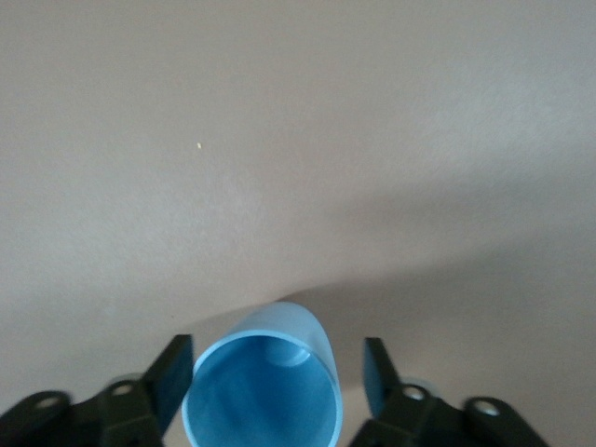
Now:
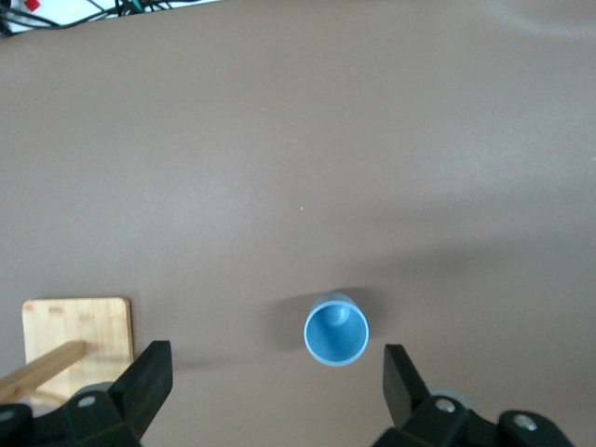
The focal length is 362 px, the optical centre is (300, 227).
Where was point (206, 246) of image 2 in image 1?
[29, 238]
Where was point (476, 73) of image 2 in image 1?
out of view
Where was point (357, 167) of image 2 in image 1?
[297, 46]
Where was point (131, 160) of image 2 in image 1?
out of view
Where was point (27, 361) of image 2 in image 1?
out of view
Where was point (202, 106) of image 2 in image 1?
out of view
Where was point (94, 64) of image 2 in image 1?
out of view
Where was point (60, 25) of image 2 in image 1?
out of view
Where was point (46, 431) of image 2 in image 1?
on the gripper
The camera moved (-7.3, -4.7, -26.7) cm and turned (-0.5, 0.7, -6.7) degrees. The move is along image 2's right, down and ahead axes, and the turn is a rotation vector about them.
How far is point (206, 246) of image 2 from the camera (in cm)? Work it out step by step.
Match in image 1: (29, 238)
Lens distortion: small
Without the rotation = (29, 238) rotated by (0.5, -0.7, 6.7) degrees = (23, 203)
Shift in x = 23 - 206 = -183 px
Pixels from centre = 23 - 300 = -277 px
Depth = (focal length * move right - pixels from centre * move ahead) / shift = (362 * (-7.3) - (-277) * (-26.7)) / (-183) = (-2642.6 - 7395.9) / (-183) = -10038.5 / (-183) = 54.9 cm
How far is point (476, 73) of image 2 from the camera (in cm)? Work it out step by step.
Match in image 1: out of view, so can't triangulate
Depth by eye: about 52.0 cm
